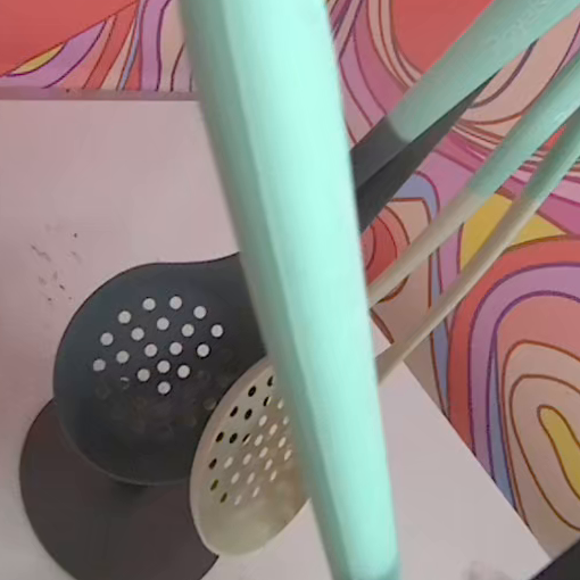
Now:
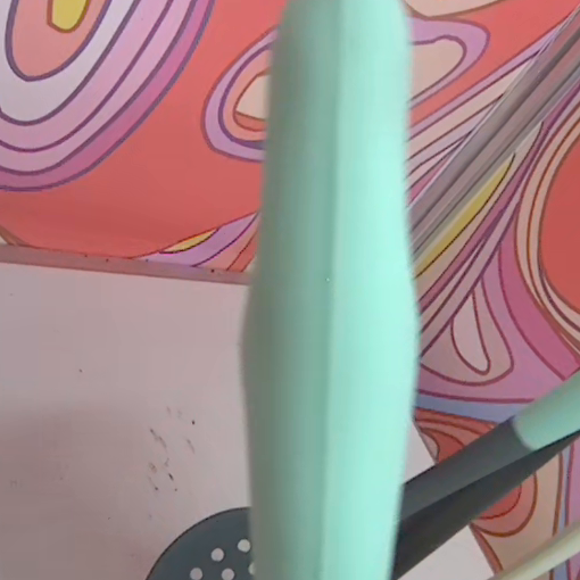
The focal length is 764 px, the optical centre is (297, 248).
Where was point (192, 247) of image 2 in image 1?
[41, 66]
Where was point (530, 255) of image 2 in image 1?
[383, 32]
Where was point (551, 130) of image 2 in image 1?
out of view
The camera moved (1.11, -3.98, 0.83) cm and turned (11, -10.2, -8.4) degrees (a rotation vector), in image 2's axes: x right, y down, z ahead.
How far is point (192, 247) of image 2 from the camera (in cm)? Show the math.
Same point in image 1: (41, 66)
Lens distortion: small, but non-square pixels can throw off triangulation
Depth ~ 74.7 cm
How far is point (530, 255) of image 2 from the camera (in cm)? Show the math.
Same point in image 1: (383, 32)
Lens distortion: small, but non-square pixels can throw off triangulation
Depth ~ 78.9 cm
